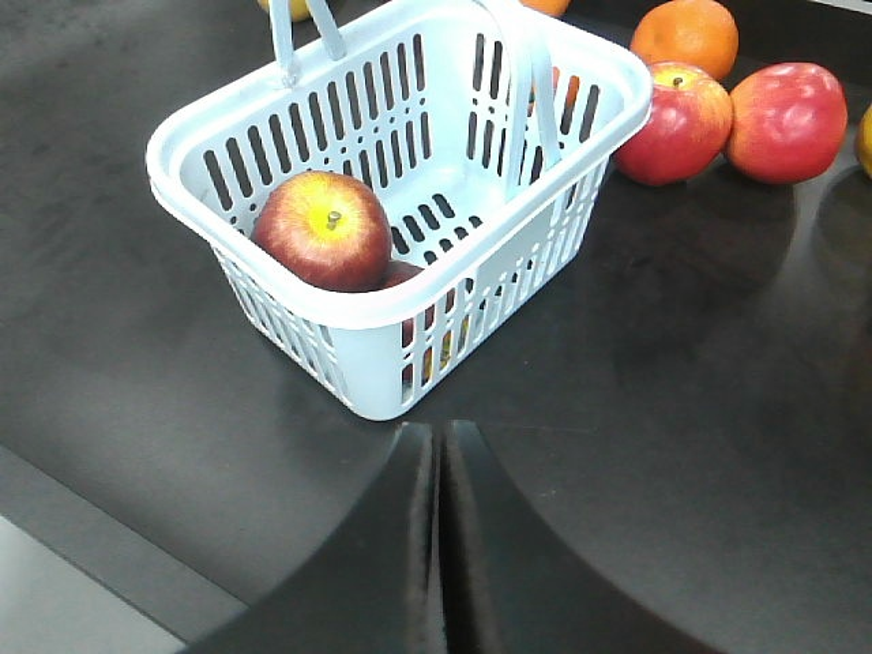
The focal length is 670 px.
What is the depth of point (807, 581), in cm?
36.1
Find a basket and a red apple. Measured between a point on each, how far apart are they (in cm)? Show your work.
Basket: at (483, 115), depth ~ 51.8 cm
Red apple: at (683, 136), depth ~ 48.8 cm
Offset across the image ~ 14.5 cm
Depth offset = 51.8 - 48.8 = 3.0 cm
Straight-line distance = sqrt(offset across the image**2 + depth offset**2) = sqrt(14.5**2 + 3.0**2) = 14.8 cm
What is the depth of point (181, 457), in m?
0.406
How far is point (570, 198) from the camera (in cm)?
40.5
